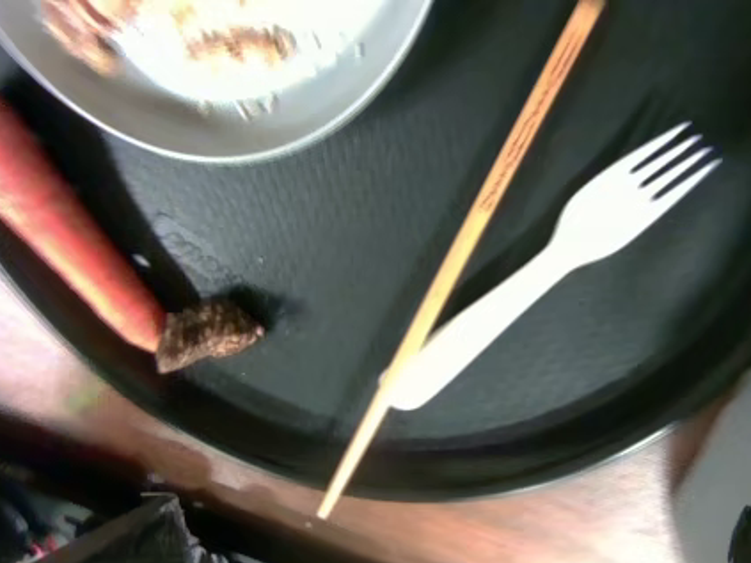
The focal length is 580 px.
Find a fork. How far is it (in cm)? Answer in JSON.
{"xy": [622, 201], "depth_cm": 20.2}
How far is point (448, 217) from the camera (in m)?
0.225
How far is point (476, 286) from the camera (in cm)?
23.4
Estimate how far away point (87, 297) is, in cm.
25.3
